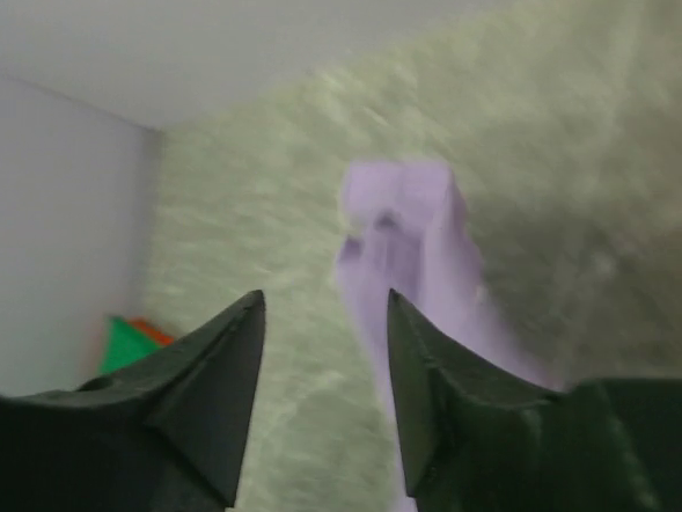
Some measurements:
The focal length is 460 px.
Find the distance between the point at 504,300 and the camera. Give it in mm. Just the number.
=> 427
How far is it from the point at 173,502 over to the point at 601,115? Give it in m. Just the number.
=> 0.442
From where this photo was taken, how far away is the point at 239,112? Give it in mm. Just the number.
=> 741
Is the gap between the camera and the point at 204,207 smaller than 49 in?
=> Yes.
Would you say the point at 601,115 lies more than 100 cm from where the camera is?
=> No.
